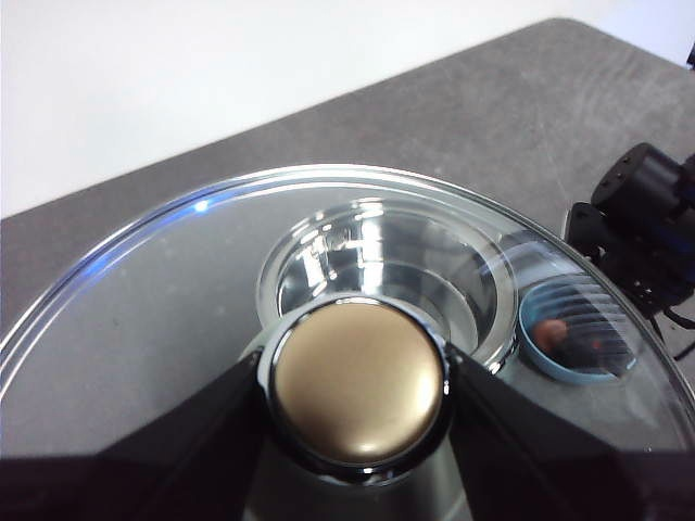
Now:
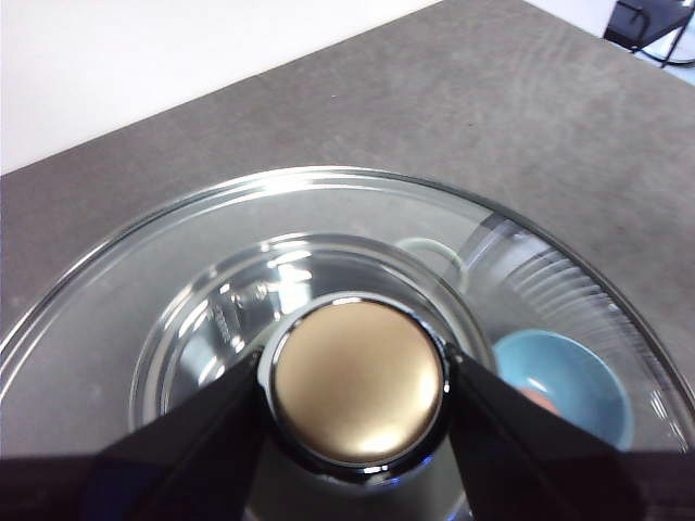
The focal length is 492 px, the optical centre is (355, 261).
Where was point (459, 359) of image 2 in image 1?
on the gripper
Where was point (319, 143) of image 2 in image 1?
[399, 144]
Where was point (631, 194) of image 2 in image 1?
hidden
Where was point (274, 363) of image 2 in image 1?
moved
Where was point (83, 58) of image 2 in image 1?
[222, 74]
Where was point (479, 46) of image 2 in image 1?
[548, 67]
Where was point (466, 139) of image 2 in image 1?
[527, 142]
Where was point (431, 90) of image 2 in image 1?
[500, 103]
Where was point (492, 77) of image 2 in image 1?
[557, 92]
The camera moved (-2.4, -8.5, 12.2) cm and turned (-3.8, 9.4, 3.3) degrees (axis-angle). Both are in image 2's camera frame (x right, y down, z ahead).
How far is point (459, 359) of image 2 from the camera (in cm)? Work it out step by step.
Same point in image 1: it moves with the camera, so can't triangulate
Depth ≈ 11.9 cm
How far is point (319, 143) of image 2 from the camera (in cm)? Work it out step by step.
Same point in image 1: (399, 144)
Lens distortion: small
Without the rotation = (399, 144) rotated by (3.8, -9.4, -3.3) degrees = (310, 109)
Shift in y = 109 − 143 = -34 px
Pixels from centre = 109 − 261 = -152 px
Depth = (focal length × move down − pixels from centre × move ahead) ÷ shift = (492 × (-8.5) − (-152) × 12.2) ÷ (-34) = (-4182 − (-1854.4)) ÷ (-34) = -2327.6 ÷ (-34) = 68.5 cm
